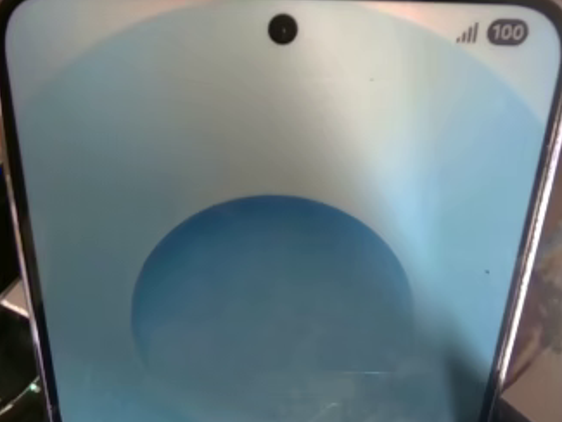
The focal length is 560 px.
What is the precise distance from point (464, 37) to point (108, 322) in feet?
0.203

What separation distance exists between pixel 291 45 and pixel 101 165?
1.14 inches

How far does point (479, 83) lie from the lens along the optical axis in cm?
6.9

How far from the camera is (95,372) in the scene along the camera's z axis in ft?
0.277

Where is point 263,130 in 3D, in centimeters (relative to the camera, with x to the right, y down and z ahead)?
(-0.2, -1.0, 7.2)

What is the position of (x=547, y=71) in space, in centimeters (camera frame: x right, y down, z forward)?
(3.2, -1.7, 6.8)

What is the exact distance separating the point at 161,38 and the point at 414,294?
48 mm

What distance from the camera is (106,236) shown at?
0.077 metres

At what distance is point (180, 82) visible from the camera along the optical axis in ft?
0.230

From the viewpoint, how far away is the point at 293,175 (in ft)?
0.243

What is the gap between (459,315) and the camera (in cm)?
8.0

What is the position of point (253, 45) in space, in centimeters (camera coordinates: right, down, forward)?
(-0.3, -2.0, 6.9)

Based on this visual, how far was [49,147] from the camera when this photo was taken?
7.3 centimetres

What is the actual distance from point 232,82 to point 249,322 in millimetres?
34

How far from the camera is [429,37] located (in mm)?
68

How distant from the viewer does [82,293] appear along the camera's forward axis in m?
0.080
